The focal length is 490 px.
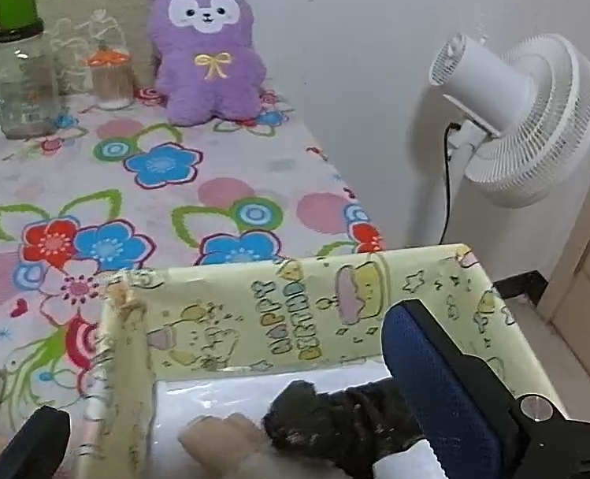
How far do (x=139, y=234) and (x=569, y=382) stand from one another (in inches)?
49.83

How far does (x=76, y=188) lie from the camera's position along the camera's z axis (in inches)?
17.54

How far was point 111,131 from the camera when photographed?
0.544m

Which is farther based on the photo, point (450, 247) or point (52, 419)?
point (450, 247)

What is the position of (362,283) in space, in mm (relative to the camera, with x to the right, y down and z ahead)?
(36, 23, 257)

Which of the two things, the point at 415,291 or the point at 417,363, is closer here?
the point at 417,363

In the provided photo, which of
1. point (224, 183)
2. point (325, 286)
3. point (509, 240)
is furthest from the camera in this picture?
point (509, 240)

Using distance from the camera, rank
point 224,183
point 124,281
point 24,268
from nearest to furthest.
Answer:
point 124,281 < point 24,268 < point 224,183

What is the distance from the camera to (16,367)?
278 mm

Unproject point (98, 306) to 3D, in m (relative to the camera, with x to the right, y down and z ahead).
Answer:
(-0.140, 0.052, 0.332)

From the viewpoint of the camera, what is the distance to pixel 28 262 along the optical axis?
0.356m

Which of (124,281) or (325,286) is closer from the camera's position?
(124,281)

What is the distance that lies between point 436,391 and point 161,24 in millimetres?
571

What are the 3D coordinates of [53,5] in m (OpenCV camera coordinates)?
(-0.322, -0.319, 0.548)

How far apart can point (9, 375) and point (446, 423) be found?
28.6 centimetres

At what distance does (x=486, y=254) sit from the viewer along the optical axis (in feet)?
3.894

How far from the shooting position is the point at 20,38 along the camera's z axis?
443 mm

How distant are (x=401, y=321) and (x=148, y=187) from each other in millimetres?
386

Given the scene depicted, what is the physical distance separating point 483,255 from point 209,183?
922 mm

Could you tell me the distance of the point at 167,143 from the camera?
529 millimetres

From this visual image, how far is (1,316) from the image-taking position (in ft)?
1.015

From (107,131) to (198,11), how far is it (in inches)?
7.39

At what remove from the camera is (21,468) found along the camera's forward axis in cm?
7.5
